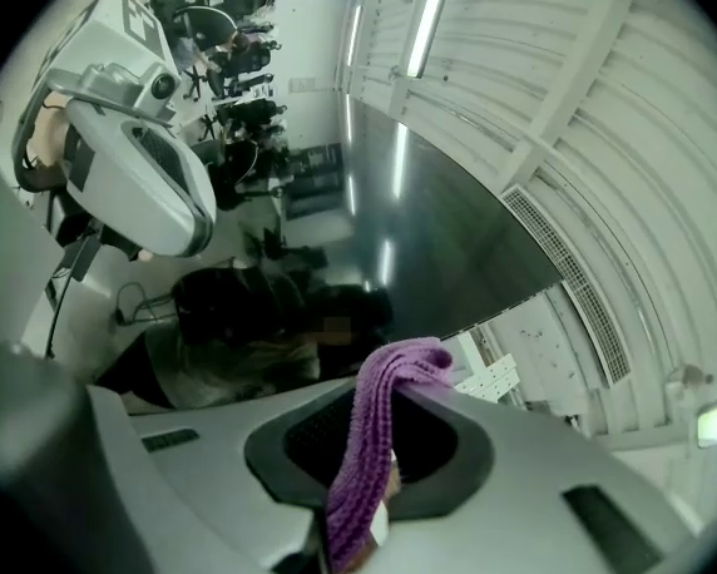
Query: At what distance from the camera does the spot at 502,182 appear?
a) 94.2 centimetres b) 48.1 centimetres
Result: a
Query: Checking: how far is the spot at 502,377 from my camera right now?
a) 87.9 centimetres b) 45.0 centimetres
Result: b
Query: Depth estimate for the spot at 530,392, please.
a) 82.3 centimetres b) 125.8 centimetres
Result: a
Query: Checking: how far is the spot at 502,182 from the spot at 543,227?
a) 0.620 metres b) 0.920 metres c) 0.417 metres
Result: c
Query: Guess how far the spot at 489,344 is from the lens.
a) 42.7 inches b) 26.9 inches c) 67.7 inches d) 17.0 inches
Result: a
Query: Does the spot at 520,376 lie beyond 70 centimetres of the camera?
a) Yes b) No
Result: a
